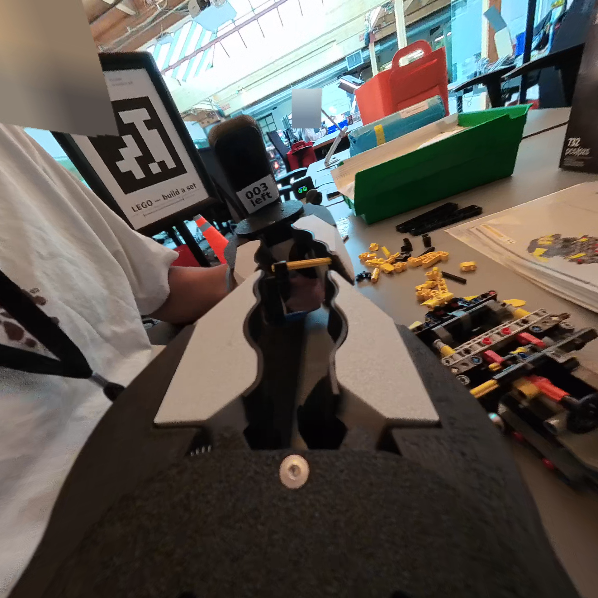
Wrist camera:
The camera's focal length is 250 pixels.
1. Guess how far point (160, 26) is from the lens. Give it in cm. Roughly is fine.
Approximately 391 cm.
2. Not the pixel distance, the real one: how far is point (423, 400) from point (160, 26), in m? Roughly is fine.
Estimated: 6.15 m.
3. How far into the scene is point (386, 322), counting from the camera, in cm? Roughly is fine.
10 cm, roughly.
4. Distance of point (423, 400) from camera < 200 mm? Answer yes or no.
yes
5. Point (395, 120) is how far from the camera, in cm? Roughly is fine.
Maybe 103 cm.
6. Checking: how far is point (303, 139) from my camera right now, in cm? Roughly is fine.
That's 343 cm.
